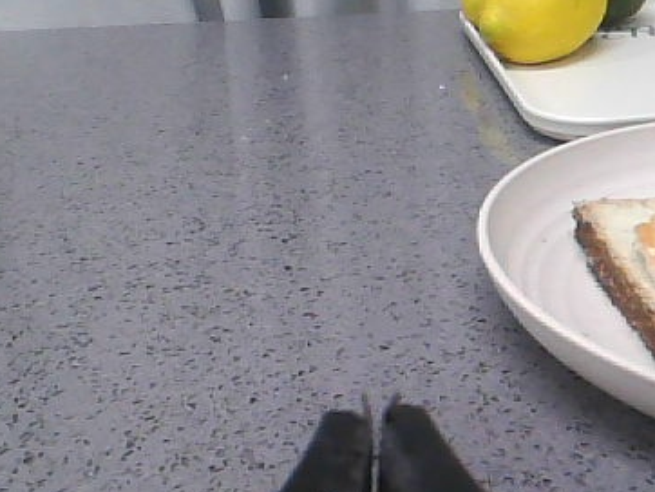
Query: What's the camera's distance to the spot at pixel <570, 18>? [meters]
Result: About 0.49 m.
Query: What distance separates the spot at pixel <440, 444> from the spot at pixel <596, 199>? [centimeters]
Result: roughly 24 cm
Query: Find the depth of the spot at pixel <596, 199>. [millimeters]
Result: It's roughly 323 mm from the lens.
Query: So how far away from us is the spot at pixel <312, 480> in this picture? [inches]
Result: I'd estimate 4 in.
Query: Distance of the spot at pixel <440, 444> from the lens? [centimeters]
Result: Its depth is about 11 cm.
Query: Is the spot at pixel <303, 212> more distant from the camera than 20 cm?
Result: Yes
